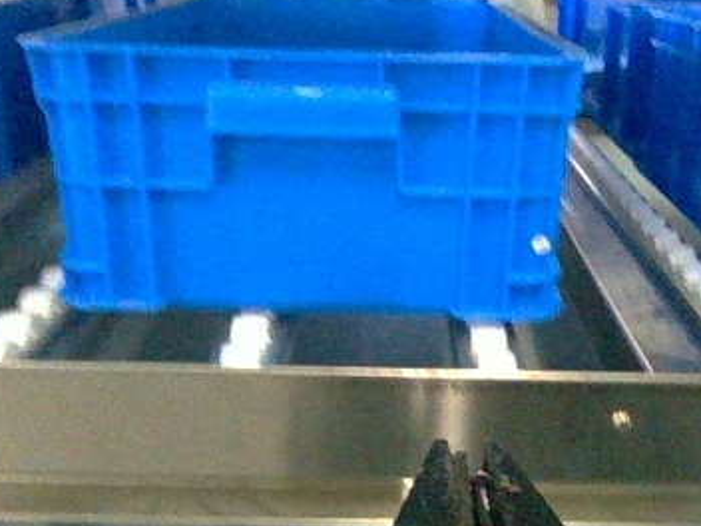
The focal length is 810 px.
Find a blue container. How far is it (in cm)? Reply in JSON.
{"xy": [275, 142], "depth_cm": 45.2}
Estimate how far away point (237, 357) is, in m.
0.46
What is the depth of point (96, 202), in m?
0.47
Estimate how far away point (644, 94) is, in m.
0.83
